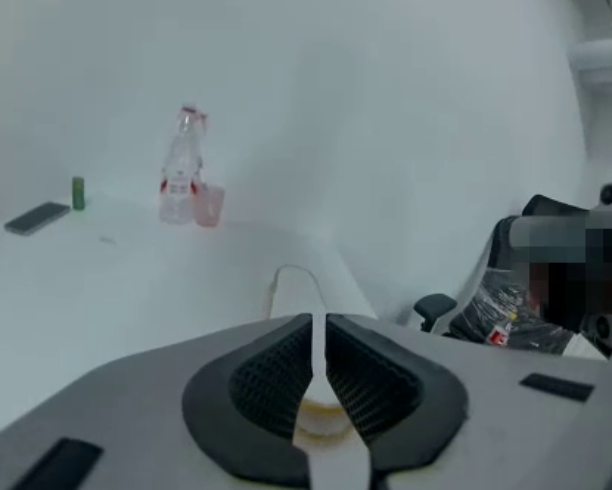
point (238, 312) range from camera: 332 mm.
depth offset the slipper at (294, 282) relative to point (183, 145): -80 mm.
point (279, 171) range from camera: 585 mm.
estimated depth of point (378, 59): 474 mm.
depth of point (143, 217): 512 mm.
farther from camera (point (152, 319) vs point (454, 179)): Point (454, 179).
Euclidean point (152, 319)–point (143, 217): 364 mm.
